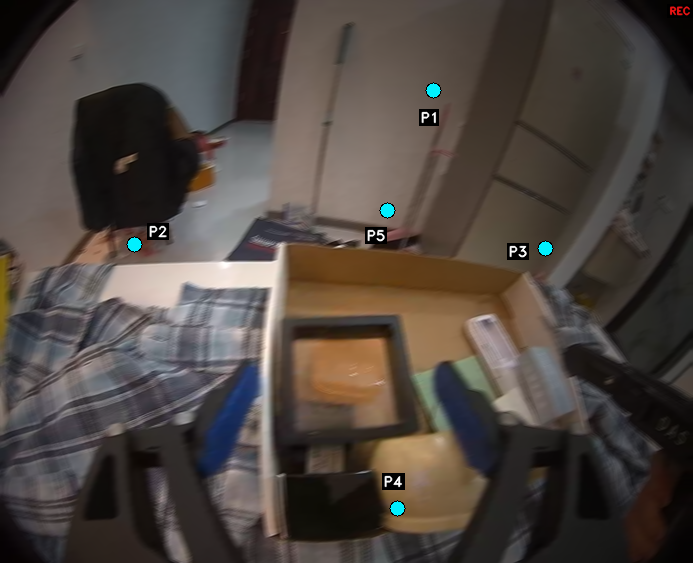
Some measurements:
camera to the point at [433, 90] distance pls 97.8 centimeters
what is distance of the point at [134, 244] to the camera 116.4 centimeters
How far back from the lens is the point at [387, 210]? 149.4 centimeters
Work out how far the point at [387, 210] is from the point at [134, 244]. 151.7 centimeters
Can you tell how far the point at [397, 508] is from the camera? 8.1 centimeters
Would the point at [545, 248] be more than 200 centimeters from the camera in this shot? no
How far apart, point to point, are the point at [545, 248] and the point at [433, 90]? 97.5 centimeters
